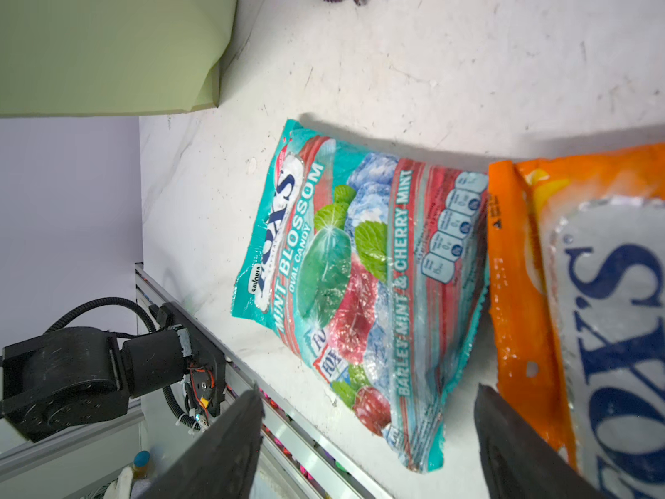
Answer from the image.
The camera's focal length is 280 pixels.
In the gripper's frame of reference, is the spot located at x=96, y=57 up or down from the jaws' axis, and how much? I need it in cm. 10.5 up
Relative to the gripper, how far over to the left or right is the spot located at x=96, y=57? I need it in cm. 16.2 left
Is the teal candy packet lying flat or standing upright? Lying flat
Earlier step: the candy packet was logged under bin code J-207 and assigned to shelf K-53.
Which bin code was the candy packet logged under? The candy packet was logged under bin code J-207.
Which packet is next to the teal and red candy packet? An orange packet is next to the teal and red candy packet.
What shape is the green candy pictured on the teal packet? Oval
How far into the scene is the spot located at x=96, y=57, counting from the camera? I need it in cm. 17.1
